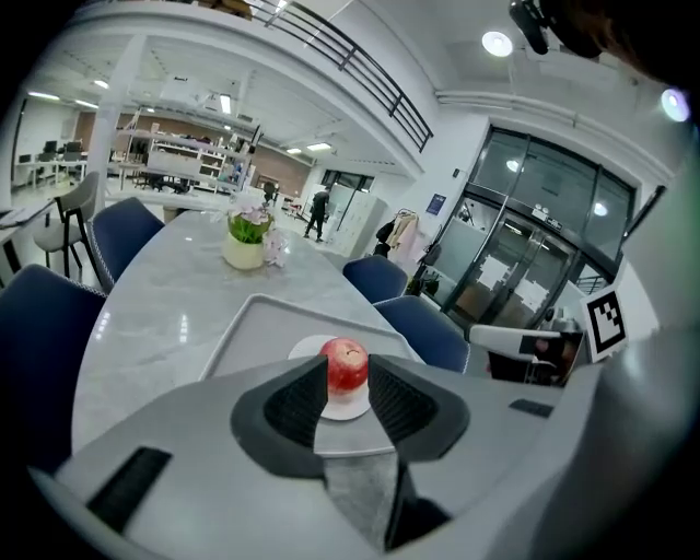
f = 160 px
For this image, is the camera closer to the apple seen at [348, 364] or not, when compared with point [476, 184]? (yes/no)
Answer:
yes
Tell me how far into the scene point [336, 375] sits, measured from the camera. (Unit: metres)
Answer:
That's 0.186 m.
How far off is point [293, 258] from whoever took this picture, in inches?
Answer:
Its depth is about 24.3 in.
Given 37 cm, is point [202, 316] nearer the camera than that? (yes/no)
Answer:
yes
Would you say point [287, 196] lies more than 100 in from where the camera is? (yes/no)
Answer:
yes
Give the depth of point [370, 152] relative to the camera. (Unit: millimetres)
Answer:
3583 mm from the camera.
